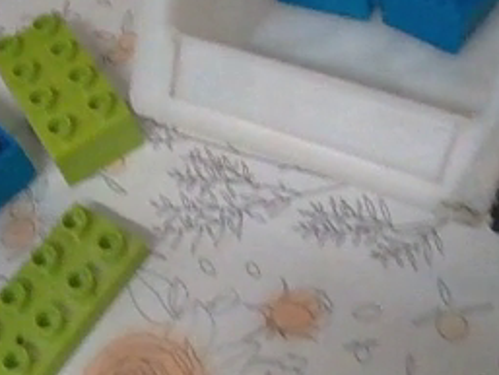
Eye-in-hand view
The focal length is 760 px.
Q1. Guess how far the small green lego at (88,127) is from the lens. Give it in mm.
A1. It's about 264 mm away.

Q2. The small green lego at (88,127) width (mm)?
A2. Looks like 30 mm.

